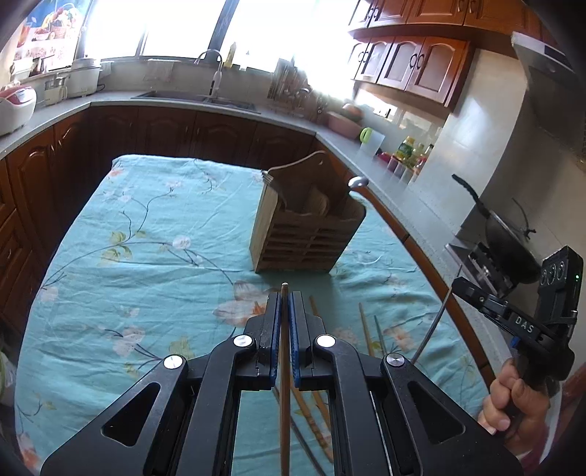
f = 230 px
- Give me the depth of the surface at (326, 94). (Unit: inches)
- 56.9 inches.
- How far from the camera would you say the surface at (184, 222) is? (Unit: inches)
- 14.8 inches.
- I'm trying to figure out how much farther back the surface at (253, 137) is than the surface at (124, 307). Any idea? (Unit: inches)
- 38.9 inches.
- What's the z-distance of the surface at (276, 73) from the camera? (Unit: inches)
- 50.2 inches.
- Which is further off, the surface at (184, 194) or the surface at (362, 365)?
- The surface at (184, 194).
